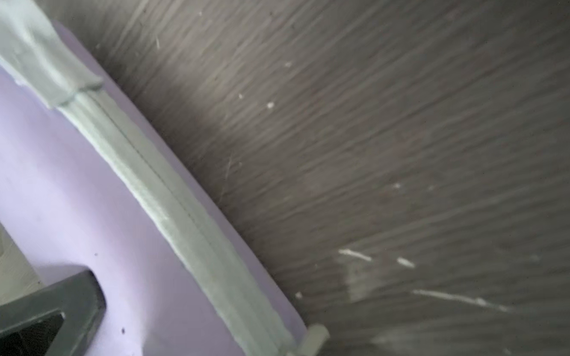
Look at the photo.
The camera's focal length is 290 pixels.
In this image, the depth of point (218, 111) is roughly 96 millimeters.
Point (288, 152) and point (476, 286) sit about 57 millimeters from each other.
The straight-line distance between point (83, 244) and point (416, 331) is 105 millimeters.
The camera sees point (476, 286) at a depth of 76 millimeters.
